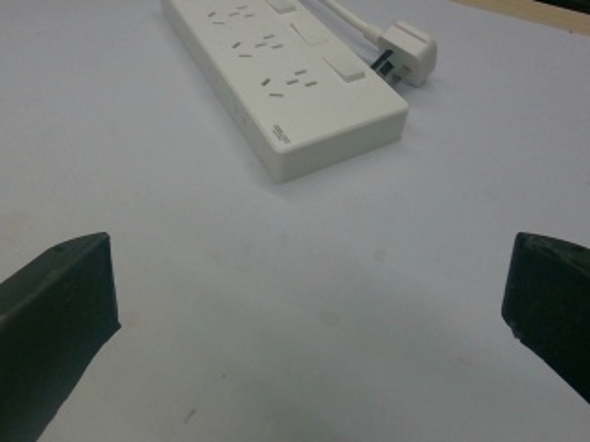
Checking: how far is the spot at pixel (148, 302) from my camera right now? Seen from the camera, the spot at pixel (148, 302) lies at a depth of 7.0 in.
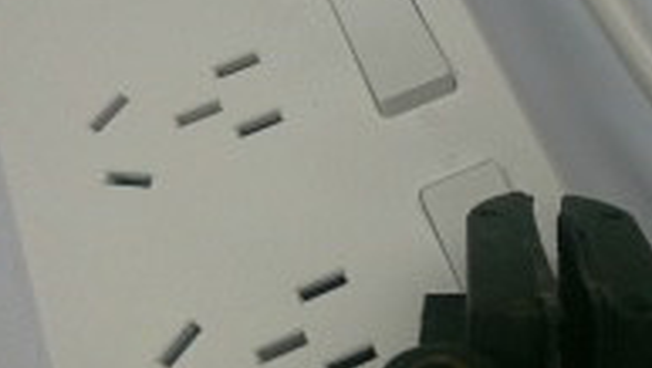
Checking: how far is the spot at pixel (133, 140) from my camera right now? Seen from the camera, the spot at pixel (133, 140) lies at a depth of 5.3 in.
